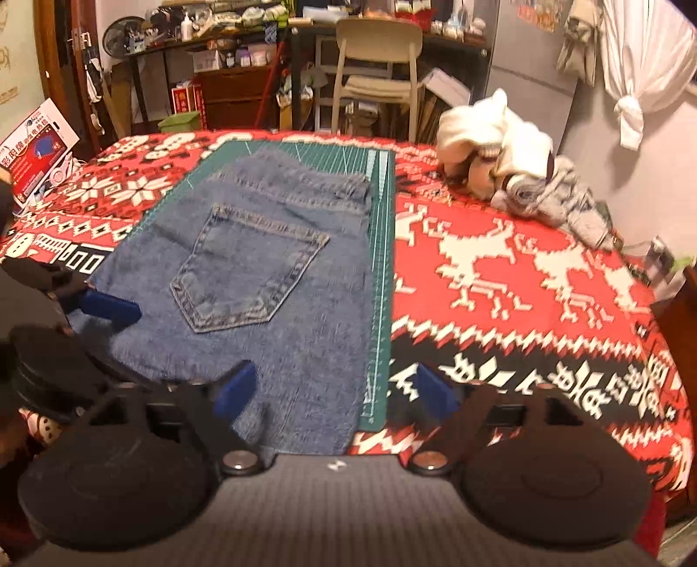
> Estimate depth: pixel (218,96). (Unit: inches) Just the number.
64.6
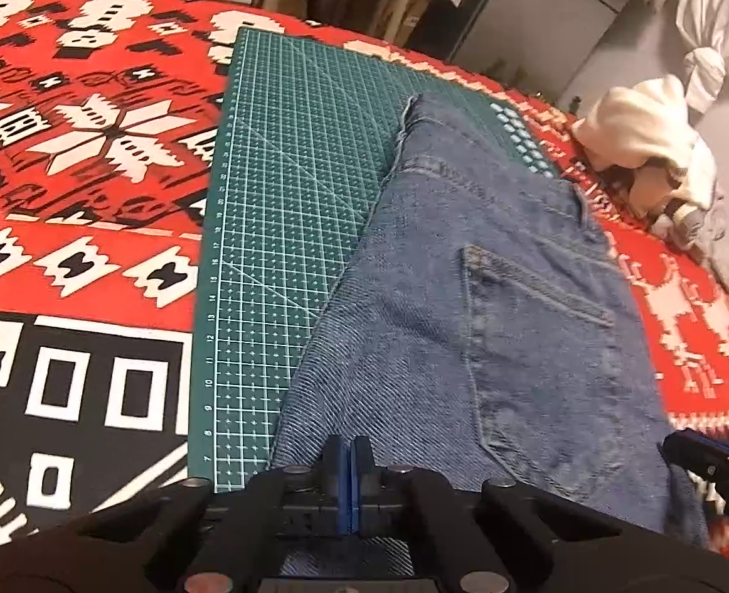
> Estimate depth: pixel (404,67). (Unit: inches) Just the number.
16.9
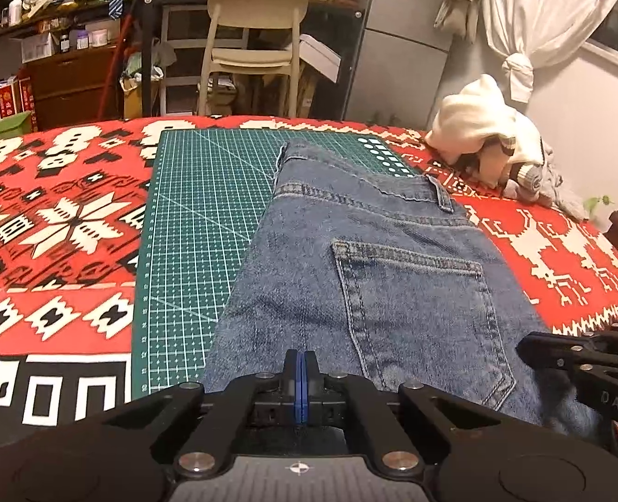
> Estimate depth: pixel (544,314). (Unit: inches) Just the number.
9.8
